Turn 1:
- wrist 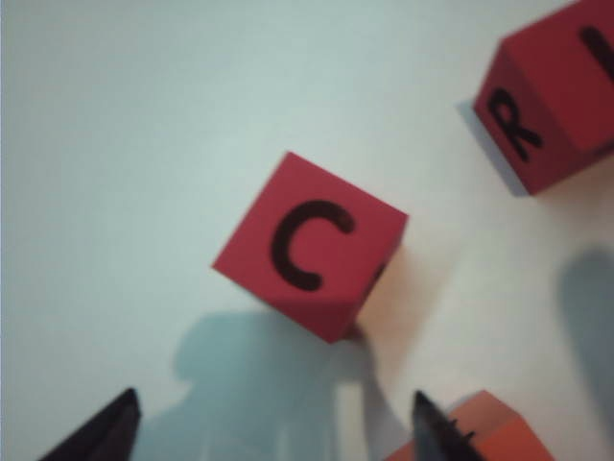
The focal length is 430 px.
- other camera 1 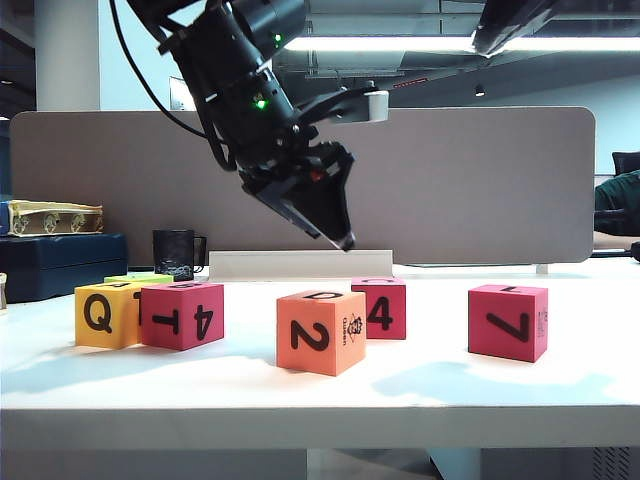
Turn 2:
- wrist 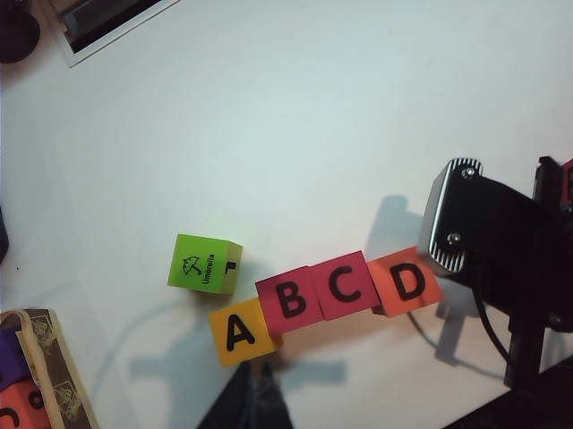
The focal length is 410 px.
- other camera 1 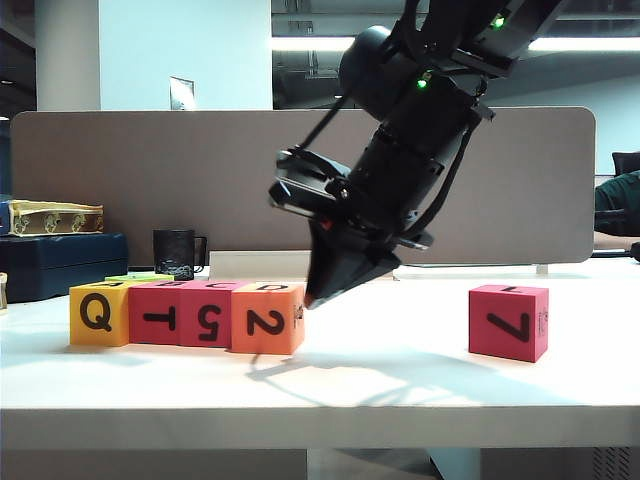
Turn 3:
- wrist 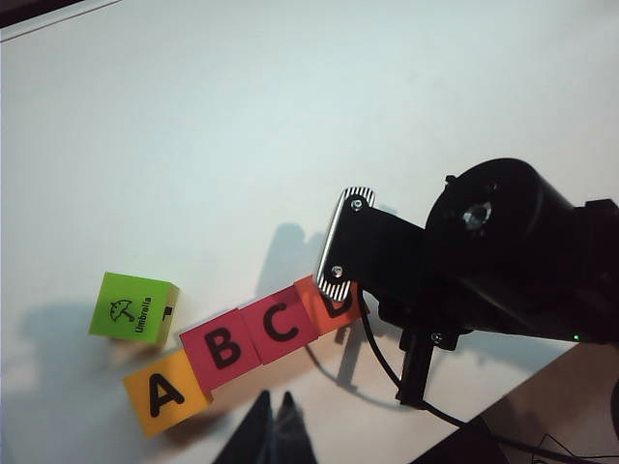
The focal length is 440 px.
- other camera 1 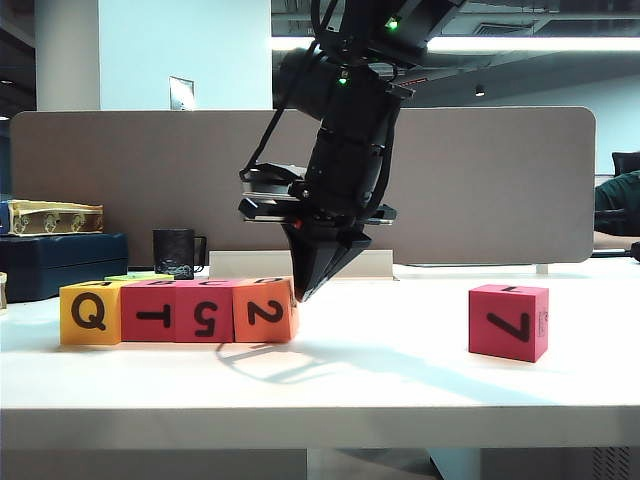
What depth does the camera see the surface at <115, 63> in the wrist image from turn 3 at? The surface at <115, 63> in the wrist image from turn 3 sits about 45.5 cm away.
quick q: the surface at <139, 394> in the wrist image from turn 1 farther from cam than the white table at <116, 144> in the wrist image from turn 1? No.
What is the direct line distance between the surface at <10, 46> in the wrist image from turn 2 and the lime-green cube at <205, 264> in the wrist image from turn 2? Around 38.7 cm.
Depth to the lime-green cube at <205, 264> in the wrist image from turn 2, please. 38.2 cm.
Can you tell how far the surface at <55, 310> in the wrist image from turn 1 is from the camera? Somewhere near 21.4 cm.
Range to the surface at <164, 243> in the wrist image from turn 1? The surface at <164, 243> in the wrist image from turn 1 sits about 21.3 cm away.
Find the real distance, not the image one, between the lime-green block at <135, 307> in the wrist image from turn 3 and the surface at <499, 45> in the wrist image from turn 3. The distance is about 49.3 cm.
